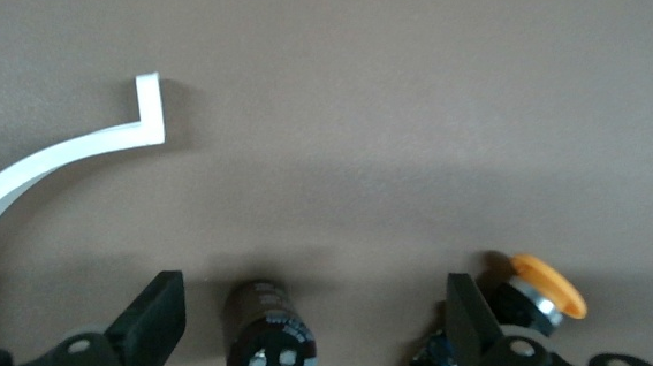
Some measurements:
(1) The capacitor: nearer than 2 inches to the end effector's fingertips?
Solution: yes
